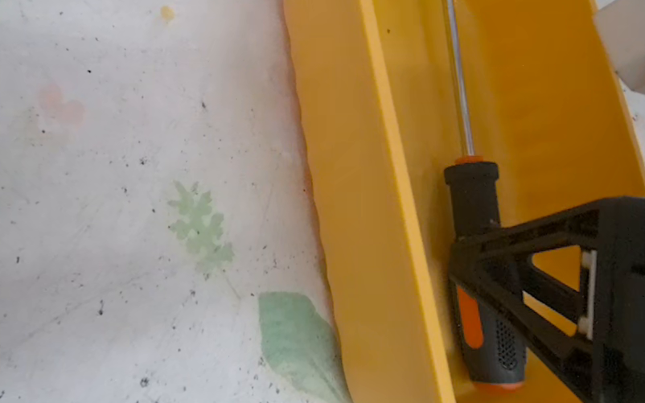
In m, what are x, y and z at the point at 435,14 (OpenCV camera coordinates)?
(0.064, -0.104, 0.315)

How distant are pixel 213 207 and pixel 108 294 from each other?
50 millimetres

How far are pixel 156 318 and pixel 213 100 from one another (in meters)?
0.083

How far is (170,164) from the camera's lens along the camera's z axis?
0.202 meters

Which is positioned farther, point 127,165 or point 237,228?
point 237,228

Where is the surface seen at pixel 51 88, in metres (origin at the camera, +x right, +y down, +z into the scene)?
(-0.096, -0.038, 0.180)

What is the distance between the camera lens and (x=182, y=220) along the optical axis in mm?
202

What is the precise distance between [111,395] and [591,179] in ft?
0.828

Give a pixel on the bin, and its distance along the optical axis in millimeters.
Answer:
(356, 179), 202 millimeters

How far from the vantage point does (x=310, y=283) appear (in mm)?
231

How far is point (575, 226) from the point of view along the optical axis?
0.227 metres

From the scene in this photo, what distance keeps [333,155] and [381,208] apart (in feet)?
0.116

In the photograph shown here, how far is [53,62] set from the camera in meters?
0.181

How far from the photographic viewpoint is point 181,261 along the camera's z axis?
0.199 m

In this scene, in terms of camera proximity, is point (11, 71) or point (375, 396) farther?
point (375, 396)

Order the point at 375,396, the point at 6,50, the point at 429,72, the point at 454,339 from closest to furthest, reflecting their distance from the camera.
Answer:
the point at 6,50
the point at 375,396
the point at 454,339
the point at 429,72

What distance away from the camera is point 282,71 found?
0.241m

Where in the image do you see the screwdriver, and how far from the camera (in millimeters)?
(471,196), 274 millimeters

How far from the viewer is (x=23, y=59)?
0.175m
